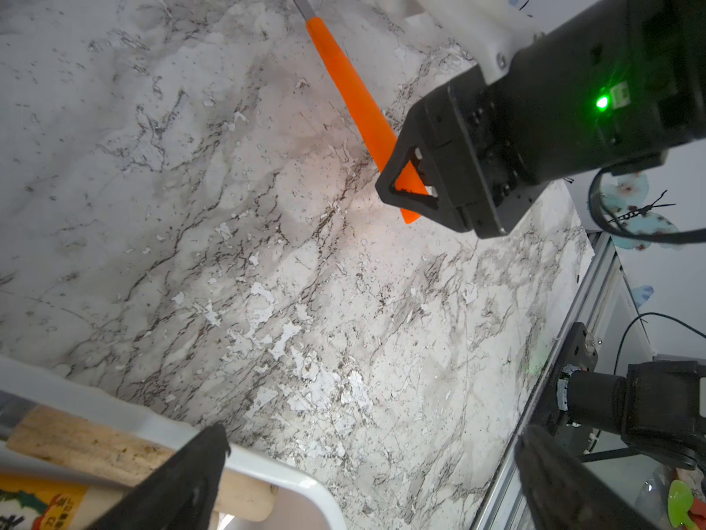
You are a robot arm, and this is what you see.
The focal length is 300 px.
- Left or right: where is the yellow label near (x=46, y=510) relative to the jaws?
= left
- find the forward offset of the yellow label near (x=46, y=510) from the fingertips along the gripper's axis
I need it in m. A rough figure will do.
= 0.01
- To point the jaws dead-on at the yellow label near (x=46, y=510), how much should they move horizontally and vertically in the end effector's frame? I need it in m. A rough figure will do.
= left 0.14, then down 0.06
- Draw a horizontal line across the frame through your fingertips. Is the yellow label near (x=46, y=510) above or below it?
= below
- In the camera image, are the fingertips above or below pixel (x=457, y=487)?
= above
